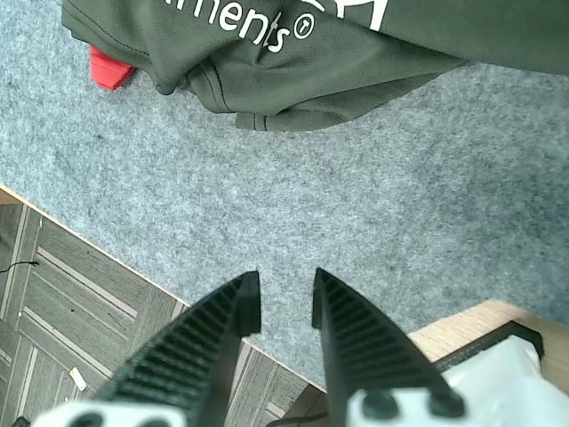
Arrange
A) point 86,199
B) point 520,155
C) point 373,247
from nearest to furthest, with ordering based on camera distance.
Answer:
point 520,155
point 373,247
point 86,199

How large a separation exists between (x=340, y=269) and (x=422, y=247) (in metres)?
0.04

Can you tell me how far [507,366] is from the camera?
0.18m

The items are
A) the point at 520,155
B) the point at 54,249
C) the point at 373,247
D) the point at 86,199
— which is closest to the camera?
the point at 520,155

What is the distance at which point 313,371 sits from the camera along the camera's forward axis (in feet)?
0.76

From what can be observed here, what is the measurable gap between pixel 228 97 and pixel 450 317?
6.40 inches

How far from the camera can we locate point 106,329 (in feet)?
3.77

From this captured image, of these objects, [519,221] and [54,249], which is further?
[54,249]

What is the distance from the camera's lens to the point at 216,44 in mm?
199

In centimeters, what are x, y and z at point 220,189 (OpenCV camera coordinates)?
(-3.8, -1.6, 24.8)

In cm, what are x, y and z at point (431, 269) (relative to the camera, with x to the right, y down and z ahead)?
(7.5, 2.7, 20.1)

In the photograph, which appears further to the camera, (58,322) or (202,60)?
(58,322)

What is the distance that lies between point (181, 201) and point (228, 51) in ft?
0.32

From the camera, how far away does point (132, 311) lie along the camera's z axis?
3.619ft

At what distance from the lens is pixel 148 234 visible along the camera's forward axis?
27.3cm

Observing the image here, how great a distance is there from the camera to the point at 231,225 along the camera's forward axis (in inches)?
9.72

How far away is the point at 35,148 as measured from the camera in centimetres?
31.2

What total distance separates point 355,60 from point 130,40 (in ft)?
0.45

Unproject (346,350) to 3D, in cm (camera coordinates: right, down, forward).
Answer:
(1.5, 3.2, 9.4)

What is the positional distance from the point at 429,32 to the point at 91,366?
1307 millimetres

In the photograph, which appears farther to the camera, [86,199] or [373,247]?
[86,199]

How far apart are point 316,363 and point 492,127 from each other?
0.502ft

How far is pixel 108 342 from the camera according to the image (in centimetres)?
115.3
